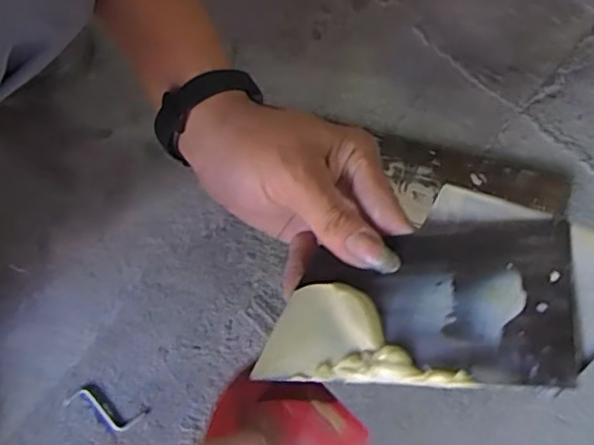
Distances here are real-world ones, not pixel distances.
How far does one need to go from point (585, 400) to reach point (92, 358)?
18.04 inches

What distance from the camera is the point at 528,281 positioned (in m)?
0.256

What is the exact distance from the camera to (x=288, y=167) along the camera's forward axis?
0.983 ft

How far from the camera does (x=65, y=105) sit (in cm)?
65.8

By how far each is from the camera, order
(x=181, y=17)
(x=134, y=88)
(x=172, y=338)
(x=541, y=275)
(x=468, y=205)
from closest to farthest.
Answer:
(x=541, y=275), (x=468, y=205), (x=181, y=17), (x=172, y=338), (x=134, y=88)

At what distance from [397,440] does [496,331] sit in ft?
1.049

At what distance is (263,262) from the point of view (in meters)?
0.603

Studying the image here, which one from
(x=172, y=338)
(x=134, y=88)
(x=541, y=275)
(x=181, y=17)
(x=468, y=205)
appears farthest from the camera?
(x=134, y=88)

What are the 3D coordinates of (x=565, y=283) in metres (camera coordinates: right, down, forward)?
(0.110, 0.025, 0.248)

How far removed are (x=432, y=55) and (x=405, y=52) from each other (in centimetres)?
2.9

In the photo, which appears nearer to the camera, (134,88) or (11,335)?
(11,335)

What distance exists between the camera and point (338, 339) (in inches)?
11.17

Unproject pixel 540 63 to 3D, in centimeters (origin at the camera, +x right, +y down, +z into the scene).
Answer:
(26.7, -17.5, 65.5)

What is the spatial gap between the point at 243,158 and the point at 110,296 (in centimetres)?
35.3

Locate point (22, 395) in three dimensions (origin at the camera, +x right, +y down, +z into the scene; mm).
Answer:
(-262, 164, 584)

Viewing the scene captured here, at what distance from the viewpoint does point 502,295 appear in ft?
0.846

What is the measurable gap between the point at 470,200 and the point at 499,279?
5.1 cm

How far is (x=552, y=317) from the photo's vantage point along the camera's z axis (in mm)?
244

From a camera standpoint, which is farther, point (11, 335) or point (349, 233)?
point (11, 335)

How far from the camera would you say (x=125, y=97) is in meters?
0.655

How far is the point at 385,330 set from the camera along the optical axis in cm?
27.4

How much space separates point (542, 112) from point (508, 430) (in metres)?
0.326

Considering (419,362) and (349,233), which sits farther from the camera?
(349,233)
